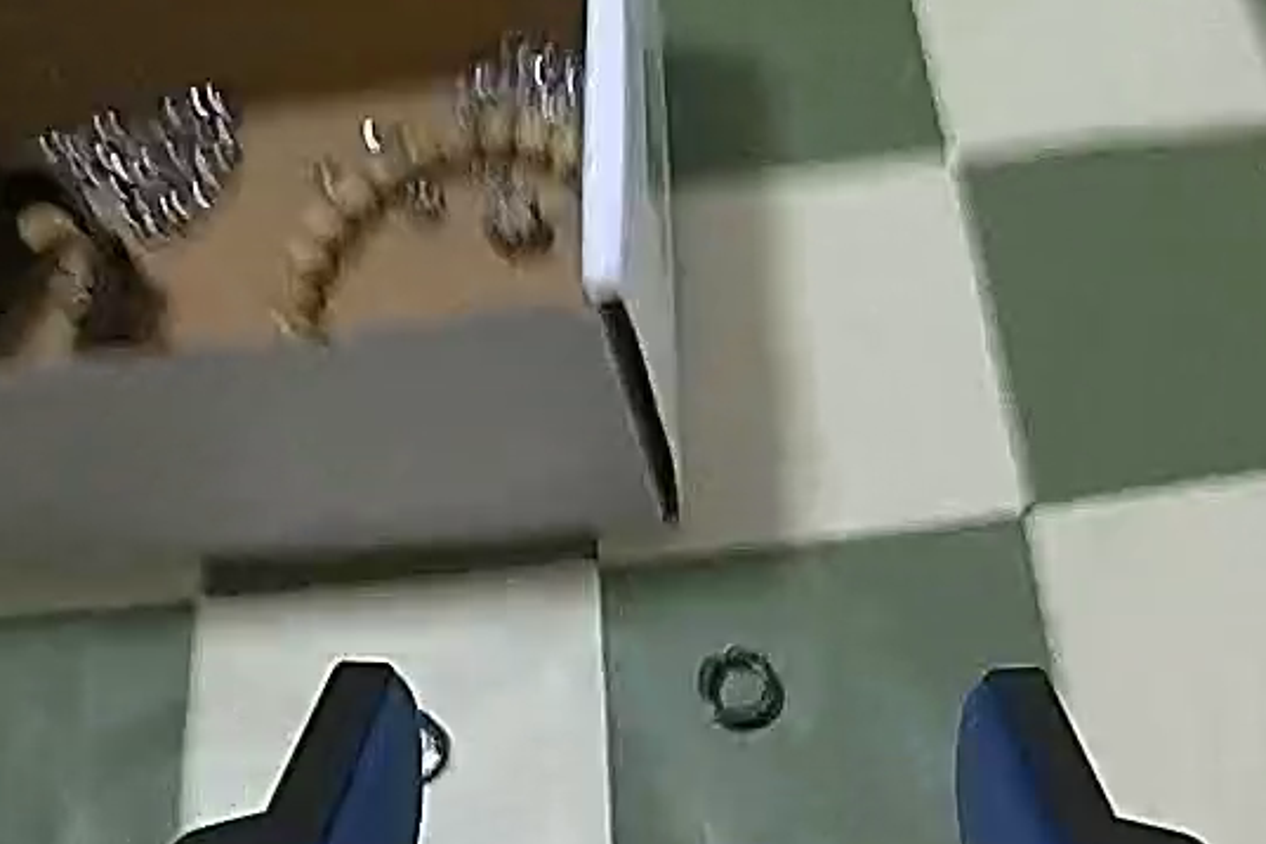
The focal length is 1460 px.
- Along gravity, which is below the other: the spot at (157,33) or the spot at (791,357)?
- the spot at (791,357)
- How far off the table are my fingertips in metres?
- 0.100 m
